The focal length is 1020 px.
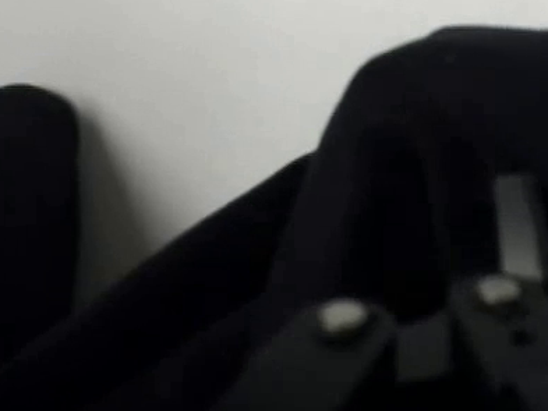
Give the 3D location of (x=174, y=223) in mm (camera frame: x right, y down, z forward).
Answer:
(-24, 4, 275)

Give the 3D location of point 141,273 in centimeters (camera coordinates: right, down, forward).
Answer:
(-2.6, 1.3, 21.8)

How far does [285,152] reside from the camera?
255 millimetres

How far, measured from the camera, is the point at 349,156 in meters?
0.175

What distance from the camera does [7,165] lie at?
26.9cm

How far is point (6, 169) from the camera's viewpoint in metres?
0.268

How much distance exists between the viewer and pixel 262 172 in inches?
10.17

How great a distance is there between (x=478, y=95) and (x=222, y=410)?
0.076m

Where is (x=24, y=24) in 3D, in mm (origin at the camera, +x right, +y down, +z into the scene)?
(-69, -52, 304)

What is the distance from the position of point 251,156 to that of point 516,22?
0.253 ft

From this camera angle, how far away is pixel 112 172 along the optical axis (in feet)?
0.940

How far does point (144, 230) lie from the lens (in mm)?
280

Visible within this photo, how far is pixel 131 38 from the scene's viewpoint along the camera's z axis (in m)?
0.282

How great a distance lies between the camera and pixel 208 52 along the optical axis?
0.267 meters
